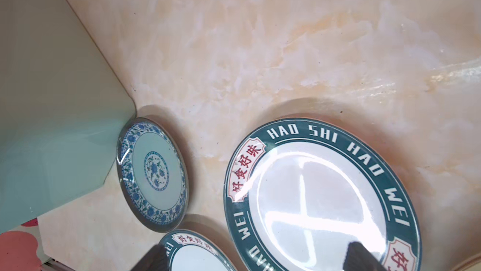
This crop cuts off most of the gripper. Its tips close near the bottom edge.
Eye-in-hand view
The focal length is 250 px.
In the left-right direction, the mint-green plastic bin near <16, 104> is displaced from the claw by 9 in to the left.
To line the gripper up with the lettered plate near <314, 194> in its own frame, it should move 2 in to the right and 3 in down.
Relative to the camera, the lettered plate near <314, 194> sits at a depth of 9 in.
